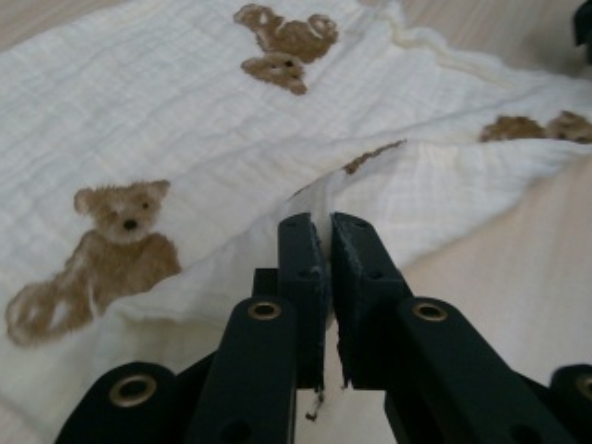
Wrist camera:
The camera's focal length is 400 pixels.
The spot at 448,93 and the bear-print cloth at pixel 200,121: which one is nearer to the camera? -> The bear-print cloth at pixel 200,121
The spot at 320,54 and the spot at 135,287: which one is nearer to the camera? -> The spot at 135,287
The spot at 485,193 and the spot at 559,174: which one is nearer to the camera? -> The spot at 485,193
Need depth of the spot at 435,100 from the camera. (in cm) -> 22.8 cm
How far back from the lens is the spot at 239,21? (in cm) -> 24.3 cm
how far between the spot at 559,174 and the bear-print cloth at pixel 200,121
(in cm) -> 18.8 cm
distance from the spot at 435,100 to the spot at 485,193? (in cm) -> 7.3 cm
